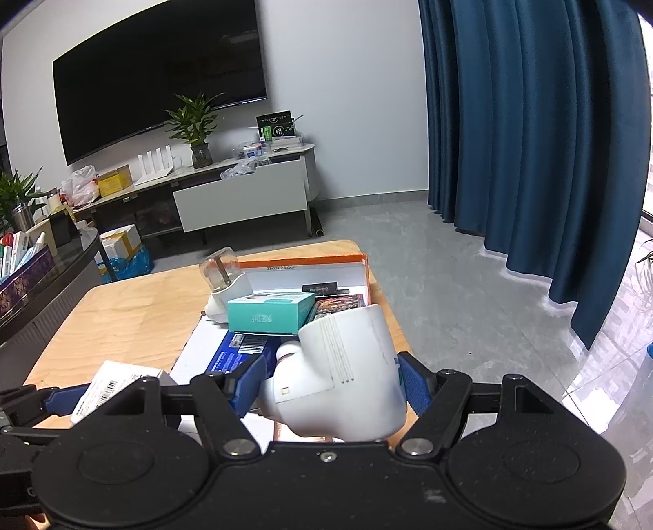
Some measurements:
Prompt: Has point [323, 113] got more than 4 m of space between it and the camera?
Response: no

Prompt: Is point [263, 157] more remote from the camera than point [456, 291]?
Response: yes

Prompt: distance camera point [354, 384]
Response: approx. 0.10 m

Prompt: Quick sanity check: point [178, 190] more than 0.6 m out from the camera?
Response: yes

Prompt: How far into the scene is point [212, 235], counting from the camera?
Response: approx. 1.76 m

